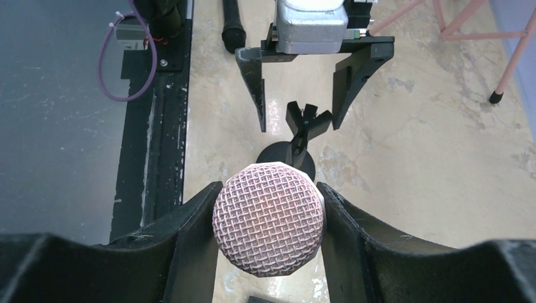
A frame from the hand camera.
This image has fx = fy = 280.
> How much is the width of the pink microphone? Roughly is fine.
5 cm
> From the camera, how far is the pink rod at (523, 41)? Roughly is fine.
47 cm
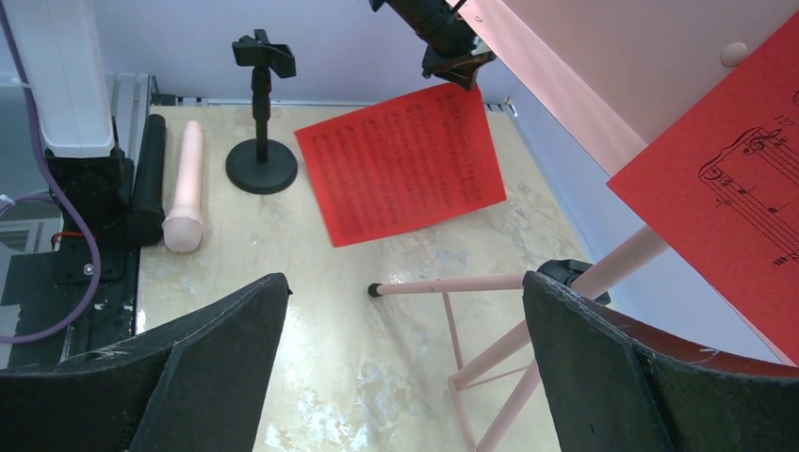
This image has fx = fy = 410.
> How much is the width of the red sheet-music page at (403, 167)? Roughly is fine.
20 cm
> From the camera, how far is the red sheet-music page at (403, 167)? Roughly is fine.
64 cm
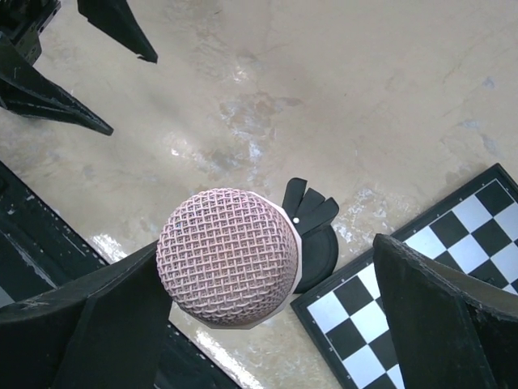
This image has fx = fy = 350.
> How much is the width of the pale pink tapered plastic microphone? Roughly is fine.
5 cm
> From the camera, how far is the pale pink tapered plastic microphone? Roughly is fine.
11 cm
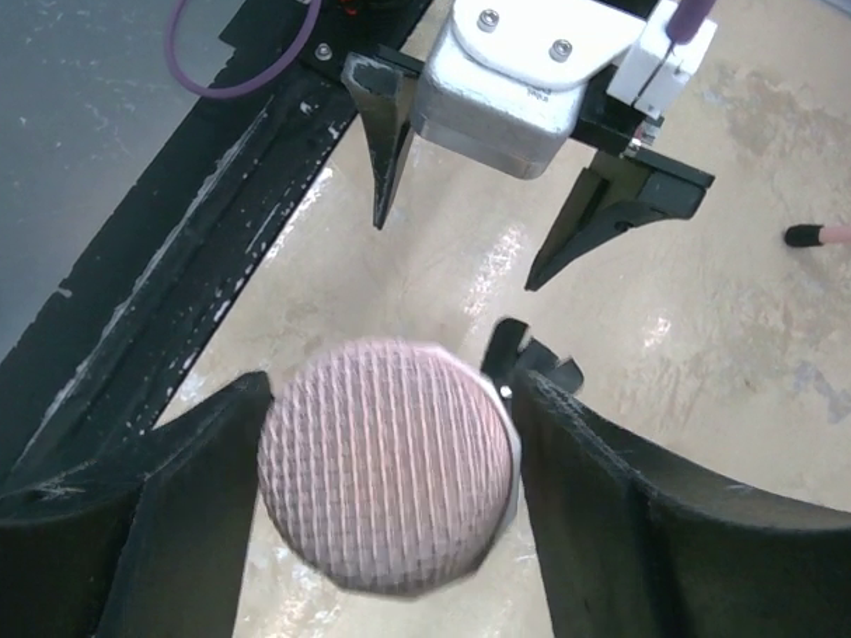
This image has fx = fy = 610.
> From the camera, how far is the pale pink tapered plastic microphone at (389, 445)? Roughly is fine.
12 cm
